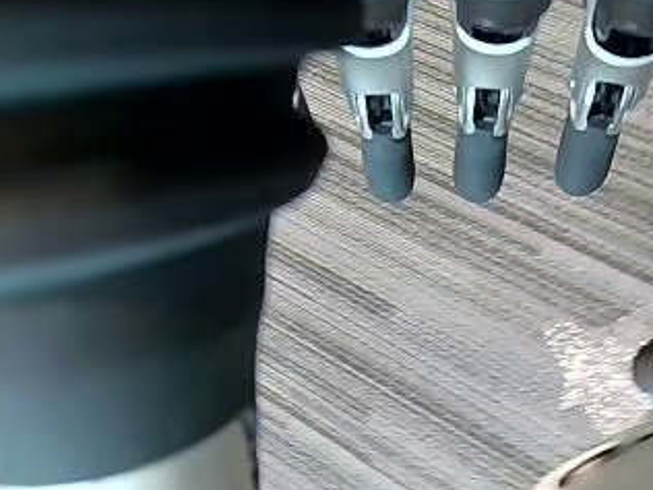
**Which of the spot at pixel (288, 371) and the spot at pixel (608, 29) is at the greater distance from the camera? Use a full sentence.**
Comparing the spot at pixel (288, 371) with the spot at pixel (608, 29), the object at greater depth is the spot at pixel (288, 371).

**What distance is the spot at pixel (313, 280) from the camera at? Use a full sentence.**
The distance between the camera and the spot at pixel (313, 280) comes out to 28.2 inches.

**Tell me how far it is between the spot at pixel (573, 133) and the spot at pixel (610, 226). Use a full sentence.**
The spot at pixel (573, 133) and the spot at pixel (610, 226) sit about 17.1 inches from each other.

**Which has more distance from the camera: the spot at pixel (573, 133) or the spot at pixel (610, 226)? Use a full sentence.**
When the spot at pixel (610, 226) and the spot at pixel (573, 133) are compared by camera distance, the farther is the spot at pixel (610, 226).

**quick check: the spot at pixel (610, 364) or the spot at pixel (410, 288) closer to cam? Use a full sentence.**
Between the spot at pixel (610, 364) and the spot at pixel (410, 288), the one closer to the camera is the spot at pixel (610, 364).

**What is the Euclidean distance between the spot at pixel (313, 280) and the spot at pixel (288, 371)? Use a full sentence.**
The direct distance between the spot at pixel (313, 280) and the spot at pixel (288, 371) works out to 4.3 inches.

